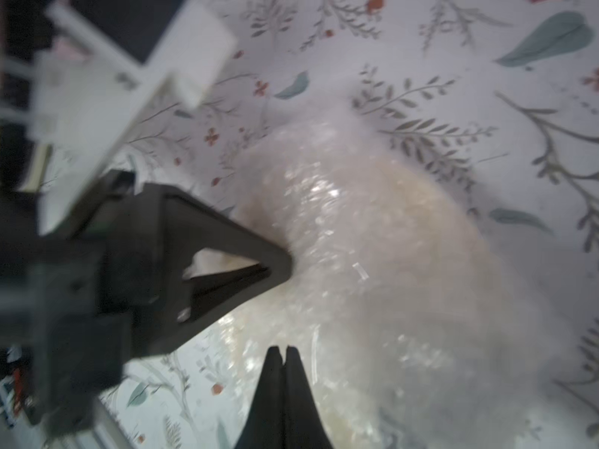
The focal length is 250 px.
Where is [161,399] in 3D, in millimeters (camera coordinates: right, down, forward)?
(-120, 140, 211)

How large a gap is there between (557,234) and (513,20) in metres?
0.101

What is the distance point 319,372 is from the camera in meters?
0.149

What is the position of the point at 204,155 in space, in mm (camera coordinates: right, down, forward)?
(-82, -55, 208)

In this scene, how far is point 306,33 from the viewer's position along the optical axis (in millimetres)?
177

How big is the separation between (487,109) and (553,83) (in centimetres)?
2.6

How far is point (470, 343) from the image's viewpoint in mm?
129

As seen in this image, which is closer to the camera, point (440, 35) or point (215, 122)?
point (440, 35)

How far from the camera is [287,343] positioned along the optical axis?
6.18 inches

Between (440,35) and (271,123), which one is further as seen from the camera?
(271,123)

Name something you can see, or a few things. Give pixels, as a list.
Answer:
- cream plate (412, 233)
- bubble wrap (374, 272)

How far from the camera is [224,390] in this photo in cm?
18.6

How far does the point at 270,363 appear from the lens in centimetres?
8.3

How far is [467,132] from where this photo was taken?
0.137 meters

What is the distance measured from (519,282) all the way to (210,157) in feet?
0.688

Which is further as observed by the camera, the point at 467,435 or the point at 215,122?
the point at 215,122

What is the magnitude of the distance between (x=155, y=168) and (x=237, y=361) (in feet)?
0.587

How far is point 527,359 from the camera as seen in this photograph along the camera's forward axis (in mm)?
123
